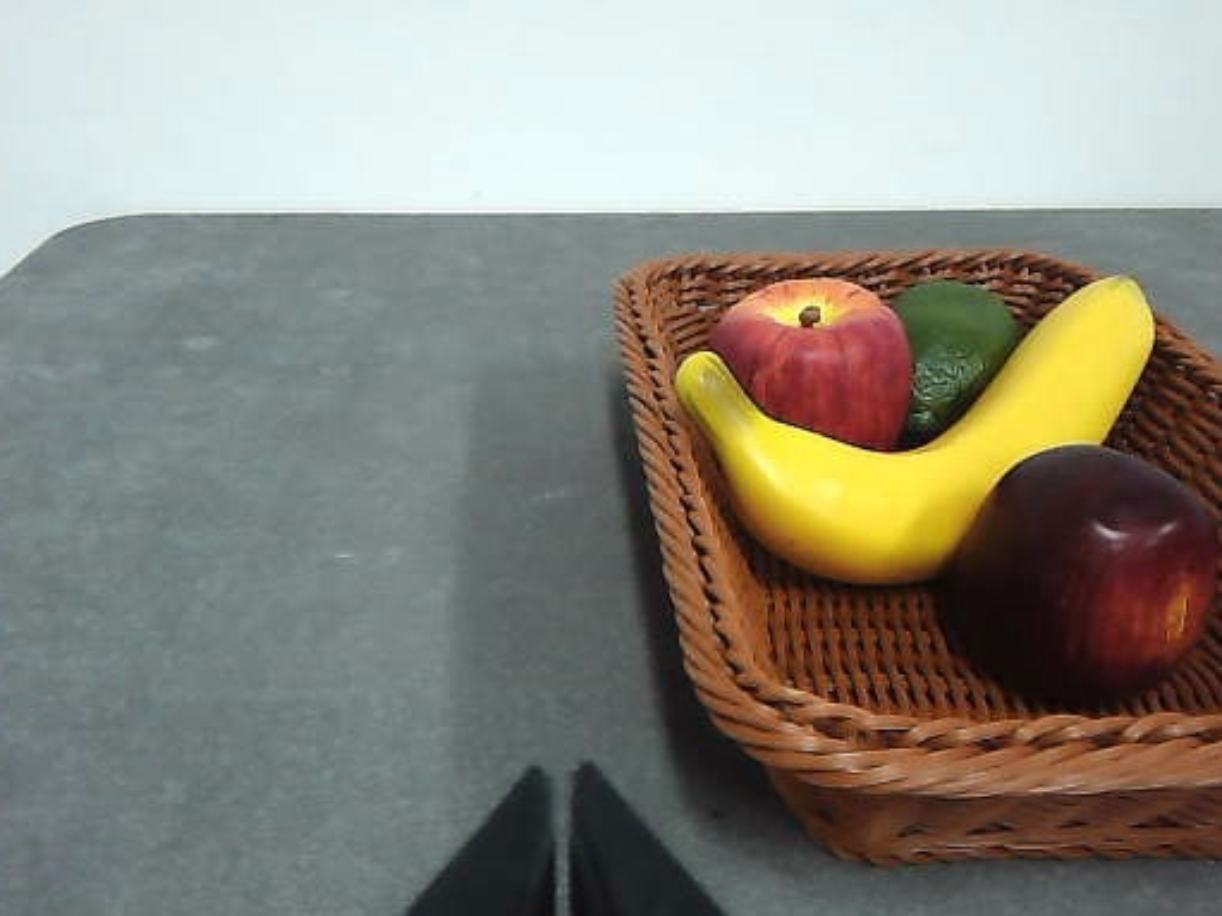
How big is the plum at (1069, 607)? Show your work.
Actual size ≈ 6.6 cm
Edges: (1019, 689), (1156, 468)
Size in pixels = sqrt((1156 - 1019)^2 + (689 - 468)^2) = 260 px
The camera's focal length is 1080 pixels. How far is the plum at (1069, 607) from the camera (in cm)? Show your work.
Depth = focal length * actual size / size in pixels = 1080 * 6.6 / 260 = 27.4 cm
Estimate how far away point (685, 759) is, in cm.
28.8
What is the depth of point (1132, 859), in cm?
26.2
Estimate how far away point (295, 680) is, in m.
0.313
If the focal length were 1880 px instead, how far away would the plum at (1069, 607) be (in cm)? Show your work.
Depth = focal length * actual size / size in pixels = 1880 * 6.6 / 260 = 47.7 cm
